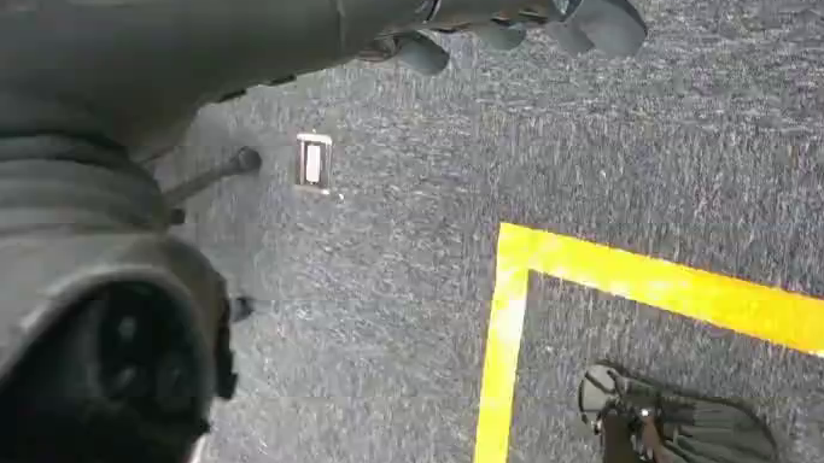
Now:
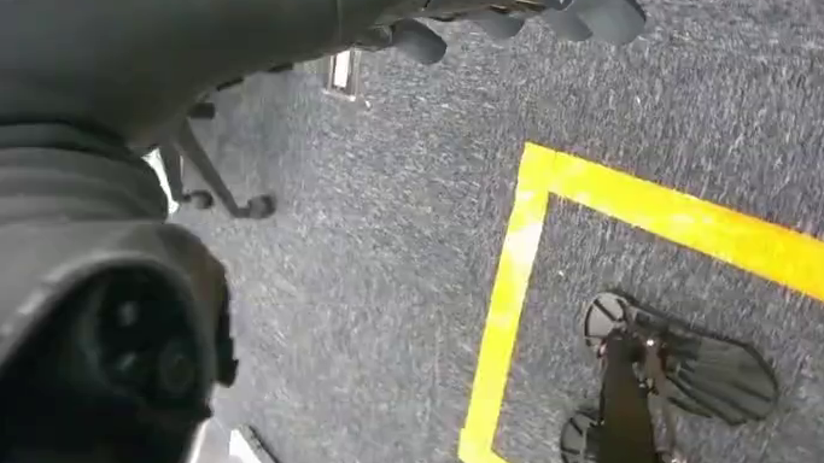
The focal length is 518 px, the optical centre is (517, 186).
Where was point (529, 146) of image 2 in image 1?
[504, 226]
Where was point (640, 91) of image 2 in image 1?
[604, 165]
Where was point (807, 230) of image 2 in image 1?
[778, 284]
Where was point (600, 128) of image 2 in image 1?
[570, 203]
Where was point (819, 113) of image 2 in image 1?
[771, 173]
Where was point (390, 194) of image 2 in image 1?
[370, 285]
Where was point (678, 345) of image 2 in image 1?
[673, 411]
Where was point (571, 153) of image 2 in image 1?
[545, 229]
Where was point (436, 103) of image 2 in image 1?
[409, 190]
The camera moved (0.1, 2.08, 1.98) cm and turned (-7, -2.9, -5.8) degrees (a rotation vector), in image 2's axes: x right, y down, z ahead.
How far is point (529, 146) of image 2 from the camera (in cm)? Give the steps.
Same point in image 1: (504, 226)
Lens distortion: small
Corrected for the turn = (504, 226) rotated by (7, 2.9, 5.8) degrees = (529, 163)
Shift in y = 163 - 146 = 17 px
Pixels from centre = 163 - 186 = -23 px
Depth = (focal length * move down - pixels from centre * move ahead) / shift = (518 * 2.08 - (-23) * 1.98) / 17 = (1077.44 - (-45.54)) / 17 = 1122.98 / 17 = 66.1 cm
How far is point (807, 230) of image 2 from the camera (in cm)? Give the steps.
Same point in image 1: (778, 284)
Lens distortion: small
Corrected for the turn = (778, 284) rotated by (7, 2.9, 5.8) degrees = (798, 249)
Shift in y = 249 - 230 = 19 px
Pixels from centre = 249 - 186 = 63 px
Depth = (focal length * move down - pixels from centre * move ahead) / shift = (518 * 2.08 - 63 * 1.98) / 19 = (1077.44 - 124.74) / 19 = 952.7 / 19 = 50.1 cm
